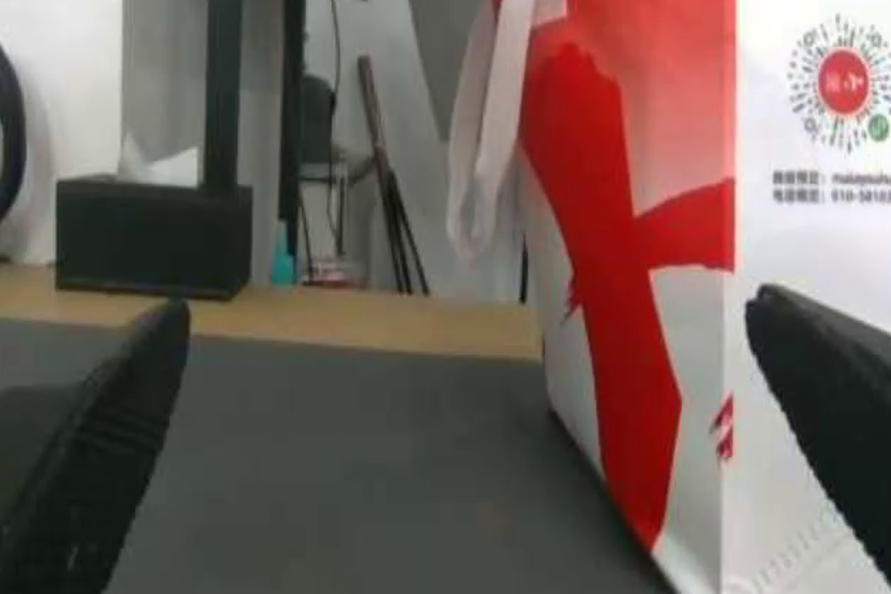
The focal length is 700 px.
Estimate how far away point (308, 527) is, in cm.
37.7
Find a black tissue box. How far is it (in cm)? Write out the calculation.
Position in the image: (131, 238)
Opposite edges: (57, 231), (250, 243)
Apparent span = sqrt((250 - 57)**2 + (243 - 231)**2) = 193 px
Actual span ~ 21.5 cm
Distance from the camera = focal length * actual span / apparent span = 700 * 21.5 / 193 = 78.0 cm
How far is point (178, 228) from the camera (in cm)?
79.3
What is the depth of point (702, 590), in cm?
31.6
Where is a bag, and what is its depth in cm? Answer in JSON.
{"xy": [786, 50], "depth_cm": 29.8}
